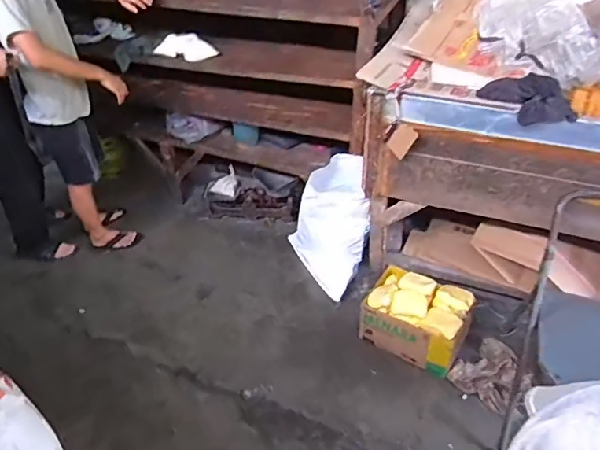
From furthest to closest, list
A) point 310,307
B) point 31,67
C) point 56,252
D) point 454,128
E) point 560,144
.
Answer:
1. point 56,252
2. point 310,307
3. point 31,67
4. point 454,128
5. point 560,144

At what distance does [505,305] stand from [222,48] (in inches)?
62.84

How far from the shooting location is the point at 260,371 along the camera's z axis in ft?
5.91

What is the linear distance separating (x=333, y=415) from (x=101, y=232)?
4.627ft

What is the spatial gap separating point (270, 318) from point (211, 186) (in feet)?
2.71

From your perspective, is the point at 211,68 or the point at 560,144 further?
the point at 211,68

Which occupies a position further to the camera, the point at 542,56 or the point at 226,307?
the point at 226,307

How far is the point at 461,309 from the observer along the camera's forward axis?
67.46 inches

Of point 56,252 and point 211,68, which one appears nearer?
point 211,68

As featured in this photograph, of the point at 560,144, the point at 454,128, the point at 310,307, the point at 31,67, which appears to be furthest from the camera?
the point at 310,307

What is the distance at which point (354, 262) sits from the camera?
2.08 m

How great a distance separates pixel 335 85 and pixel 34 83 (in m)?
1.15

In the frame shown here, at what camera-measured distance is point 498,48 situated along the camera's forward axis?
5.221 ft

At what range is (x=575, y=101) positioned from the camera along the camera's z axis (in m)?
1.51

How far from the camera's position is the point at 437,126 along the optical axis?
148.6cm

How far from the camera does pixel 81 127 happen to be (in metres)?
1.95

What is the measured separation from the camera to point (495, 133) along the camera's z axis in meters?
1.42

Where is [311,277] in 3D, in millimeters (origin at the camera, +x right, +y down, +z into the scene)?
(52, 232, 2111)

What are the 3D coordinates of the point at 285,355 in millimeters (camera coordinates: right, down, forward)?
(-57, 500, 1817)

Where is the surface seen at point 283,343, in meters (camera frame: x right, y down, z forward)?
(-0.064, 0.460, 1.848)

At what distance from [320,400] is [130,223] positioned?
1.45 metres

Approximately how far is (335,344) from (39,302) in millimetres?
1319

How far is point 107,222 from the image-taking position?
8.242 feet
